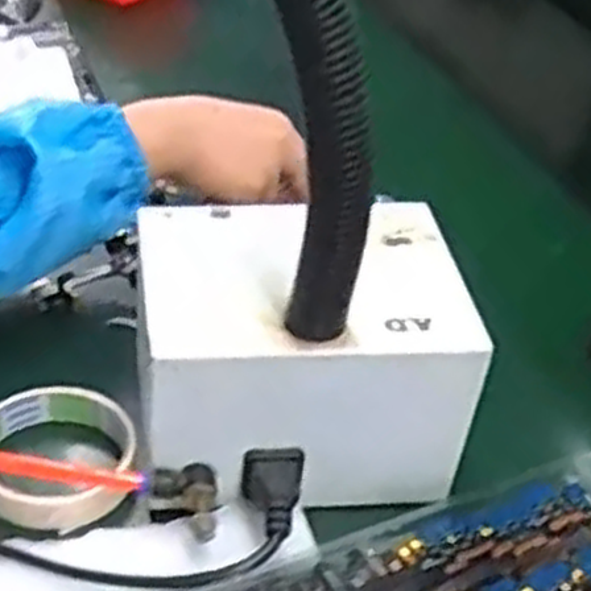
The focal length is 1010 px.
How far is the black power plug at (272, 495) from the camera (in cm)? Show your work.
Edges: (287, 447), (275, 543)
Physical size ≈ 4.7 cm
Size in the image = √((287 − 275)² + (543 − 447)²) = 97 px
Depth = focal length × physical size ÷ size in the image = 1010 × 4.7 ÷ 97 = 48.9 cm
